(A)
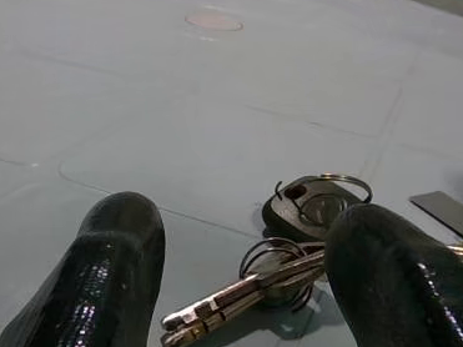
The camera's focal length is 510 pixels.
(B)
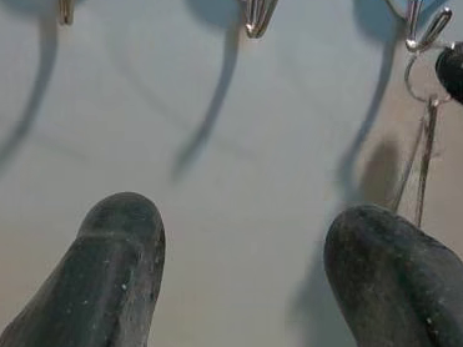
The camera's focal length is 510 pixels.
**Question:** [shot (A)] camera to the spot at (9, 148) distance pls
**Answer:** 19.4 cm.

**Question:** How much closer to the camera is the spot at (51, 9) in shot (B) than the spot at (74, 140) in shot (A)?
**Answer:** 5.0 cm.

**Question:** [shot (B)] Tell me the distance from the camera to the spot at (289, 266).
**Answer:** 20.1 cm.

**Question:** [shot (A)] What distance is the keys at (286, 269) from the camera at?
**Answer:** 14.3 cm.

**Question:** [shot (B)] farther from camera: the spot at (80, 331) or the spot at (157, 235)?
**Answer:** The spot at (157, 235).

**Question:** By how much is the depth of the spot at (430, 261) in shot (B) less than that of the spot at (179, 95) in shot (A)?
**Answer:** 19.4 cm.

